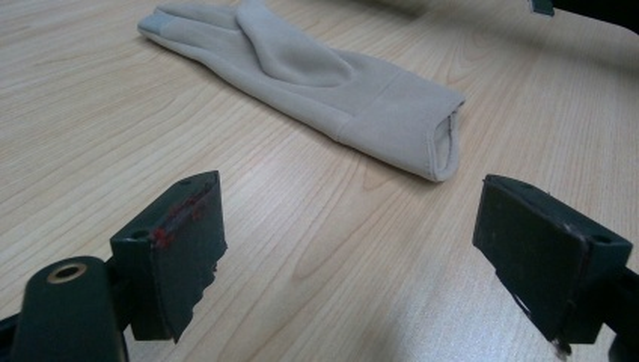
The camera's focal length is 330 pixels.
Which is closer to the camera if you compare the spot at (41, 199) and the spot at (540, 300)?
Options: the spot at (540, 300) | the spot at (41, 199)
the spot at (540, 300)
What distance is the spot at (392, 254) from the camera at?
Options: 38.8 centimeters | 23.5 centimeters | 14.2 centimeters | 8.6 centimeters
14.2 centimeters
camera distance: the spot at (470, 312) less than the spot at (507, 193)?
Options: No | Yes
No
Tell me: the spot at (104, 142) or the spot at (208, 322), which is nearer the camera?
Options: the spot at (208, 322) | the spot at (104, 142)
the spot at (208, 322)
